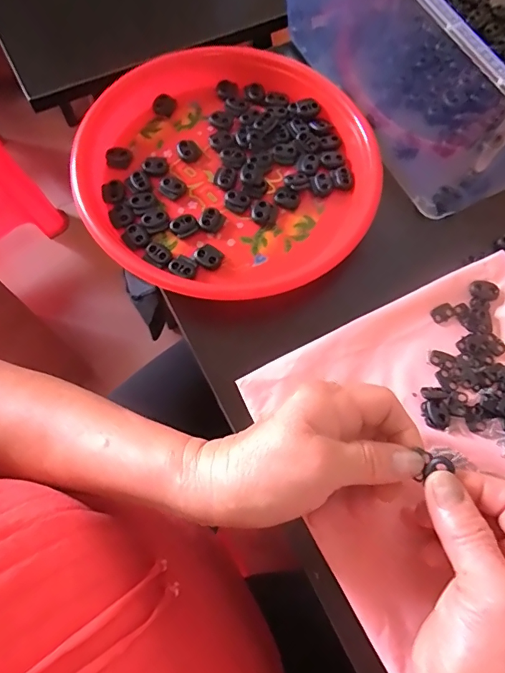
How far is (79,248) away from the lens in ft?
3.836

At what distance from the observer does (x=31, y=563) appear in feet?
0.700

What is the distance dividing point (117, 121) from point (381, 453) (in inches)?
13.65

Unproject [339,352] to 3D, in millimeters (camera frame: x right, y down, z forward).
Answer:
(64, 12, 329)

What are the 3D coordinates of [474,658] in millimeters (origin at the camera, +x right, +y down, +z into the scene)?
(95, 138, 193)

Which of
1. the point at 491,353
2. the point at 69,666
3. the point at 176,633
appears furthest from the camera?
the point at 491,353

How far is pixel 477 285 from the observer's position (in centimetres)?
35.4

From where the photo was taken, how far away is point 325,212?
0.379m

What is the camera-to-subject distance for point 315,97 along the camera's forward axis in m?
0.408

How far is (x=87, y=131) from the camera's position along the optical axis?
0.365 meters

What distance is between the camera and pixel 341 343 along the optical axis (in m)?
0.331

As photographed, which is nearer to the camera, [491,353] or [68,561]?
[68,561]

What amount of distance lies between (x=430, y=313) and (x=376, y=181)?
0.114m

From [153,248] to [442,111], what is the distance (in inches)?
11.96

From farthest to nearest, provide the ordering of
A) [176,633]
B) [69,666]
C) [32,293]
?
[32,293]
[176,633]
[69,666]

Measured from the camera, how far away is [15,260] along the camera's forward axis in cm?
111.3

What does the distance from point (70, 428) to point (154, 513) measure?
110 millimetres

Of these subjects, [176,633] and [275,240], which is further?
[275,240]

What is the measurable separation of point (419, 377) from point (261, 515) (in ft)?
0.551

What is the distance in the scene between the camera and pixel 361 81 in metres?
0.435

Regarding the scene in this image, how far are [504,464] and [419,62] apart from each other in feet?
1.258

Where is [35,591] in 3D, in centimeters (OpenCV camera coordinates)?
(-9.9, 11.6, 20.5)

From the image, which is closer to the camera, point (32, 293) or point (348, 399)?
point (348, 399)
